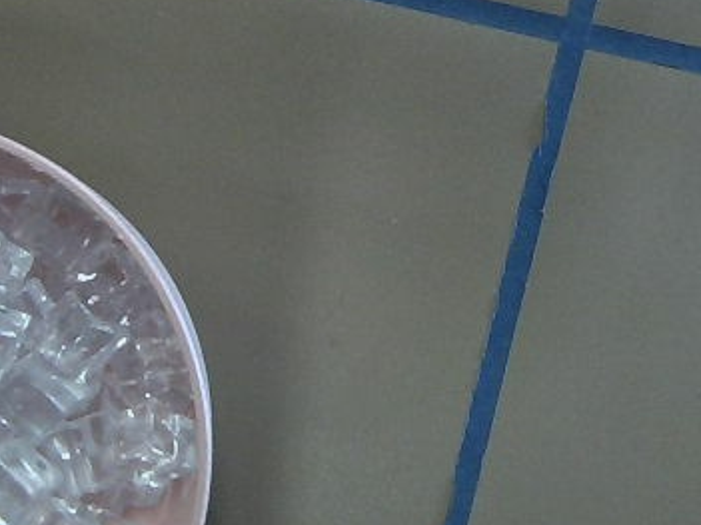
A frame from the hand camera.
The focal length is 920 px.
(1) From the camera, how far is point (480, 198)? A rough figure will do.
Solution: 0.36 meters
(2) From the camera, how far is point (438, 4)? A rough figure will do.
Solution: 0.35 meters
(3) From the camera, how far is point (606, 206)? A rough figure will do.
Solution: 0.36 meters
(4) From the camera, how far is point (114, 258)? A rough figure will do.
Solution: 0.32 meters
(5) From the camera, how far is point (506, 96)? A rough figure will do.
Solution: 0.35 meters
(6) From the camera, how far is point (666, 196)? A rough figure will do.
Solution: 0.36 meters
